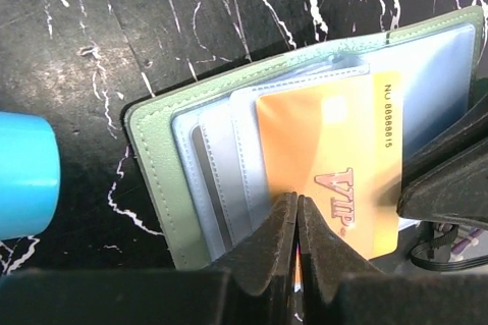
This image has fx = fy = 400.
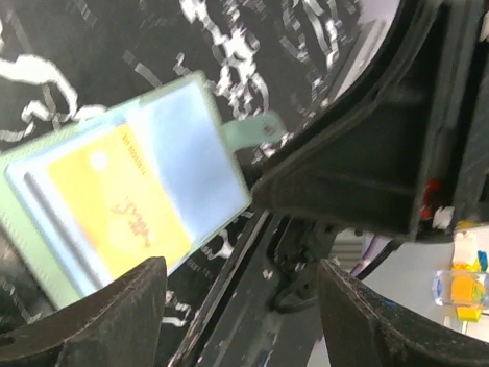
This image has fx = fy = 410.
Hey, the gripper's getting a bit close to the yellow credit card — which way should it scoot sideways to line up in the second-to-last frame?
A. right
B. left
A. right
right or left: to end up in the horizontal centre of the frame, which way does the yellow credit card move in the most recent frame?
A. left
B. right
B. right
